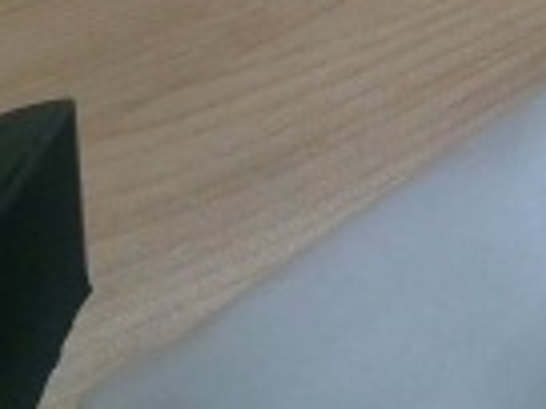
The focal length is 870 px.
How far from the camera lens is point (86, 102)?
0.164 meters

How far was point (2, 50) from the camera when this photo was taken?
0.549ft

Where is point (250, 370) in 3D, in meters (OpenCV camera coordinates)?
(-0.003, 0.025, 0.134)

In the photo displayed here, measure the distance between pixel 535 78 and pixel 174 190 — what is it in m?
0.075

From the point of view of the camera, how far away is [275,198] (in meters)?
0.159

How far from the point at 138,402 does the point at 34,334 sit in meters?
0.050

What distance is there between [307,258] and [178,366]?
0.027 meters

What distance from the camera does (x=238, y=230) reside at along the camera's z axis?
0.156 meters

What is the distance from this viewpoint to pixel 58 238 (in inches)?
3.65

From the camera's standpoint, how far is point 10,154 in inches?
3.37

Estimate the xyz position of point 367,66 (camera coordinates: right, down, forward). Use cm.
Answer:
(1.9, -2.8, 17.1)

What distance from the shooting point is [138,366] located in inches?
5.43

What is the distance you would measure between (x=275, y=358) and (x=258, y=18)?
0.072 m

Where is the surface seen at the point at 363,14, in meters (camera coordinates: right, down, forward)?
(0.018, -0.039, 0.176)

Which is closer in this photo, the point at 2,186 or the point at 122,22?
the point at 2,186

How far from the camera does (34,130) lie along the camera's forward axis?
0.091 m

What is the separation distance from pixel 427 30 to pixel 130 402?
9.3 centimetres

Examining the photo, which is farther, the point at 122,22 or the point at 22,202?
the point at 122,22

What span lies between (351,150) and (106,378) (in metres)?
0.060

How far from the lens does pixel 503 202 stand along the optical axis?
149 mm
